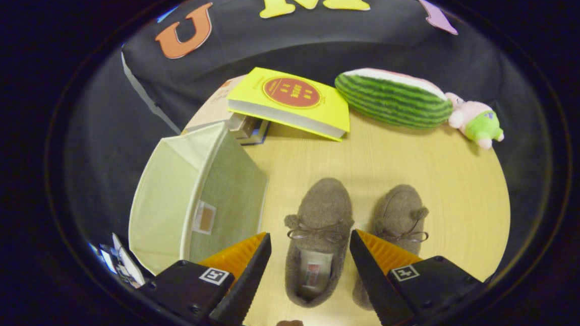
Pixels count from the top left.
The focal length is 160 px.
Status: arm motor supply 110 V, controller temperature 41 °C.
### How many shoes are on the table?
Two

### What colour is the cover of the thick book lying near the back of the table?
Bright yellow

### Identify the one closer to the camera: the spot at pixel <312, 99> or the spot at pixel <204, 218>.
The spot at pixel <204, 218>.

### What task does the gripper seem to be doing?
It seems to be reaching for or arranging the pair of shoes on the table.

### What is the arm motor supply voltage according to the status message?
110 V

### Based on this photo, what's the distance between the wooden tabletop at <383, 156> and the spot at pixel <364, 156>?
Around 4.2 cm.

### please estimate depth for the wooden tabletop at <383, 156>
Around 29.8 cm.

